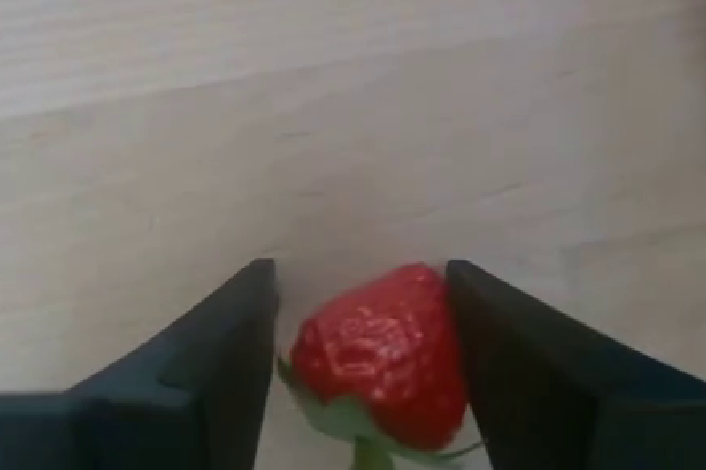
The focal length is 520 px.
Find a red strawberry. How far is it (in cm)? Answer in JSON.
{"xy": [376, 350], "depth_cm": 9.6}
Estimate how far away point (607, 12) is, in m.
0.115
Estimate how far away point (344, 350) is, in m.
0.097
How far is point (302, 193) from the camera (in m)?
0.110
